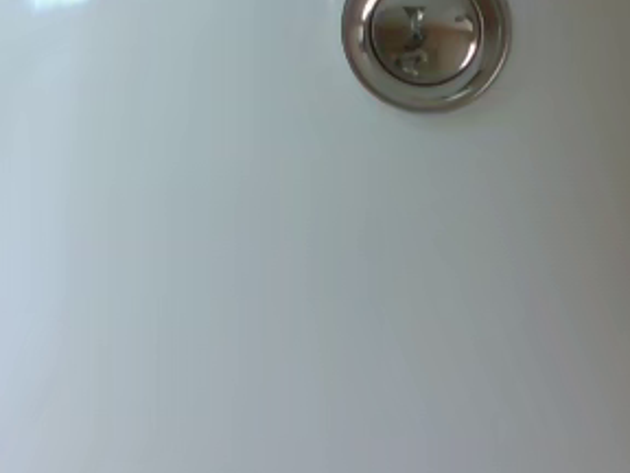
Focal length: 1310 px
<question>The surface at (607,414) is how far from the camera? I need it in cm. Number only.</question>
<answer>43.6</answer>
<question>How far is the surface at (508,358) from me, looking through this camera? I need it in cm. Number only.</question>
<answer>43.3</answer>
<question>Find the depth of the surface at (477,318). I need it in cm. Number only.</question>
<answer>43.4</answer>
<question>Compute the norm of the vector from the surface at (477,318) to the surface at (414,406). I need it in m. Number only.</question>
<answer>0.035</answer>
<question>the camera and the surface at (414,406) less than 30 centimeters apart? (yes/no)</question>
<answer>No</answer>
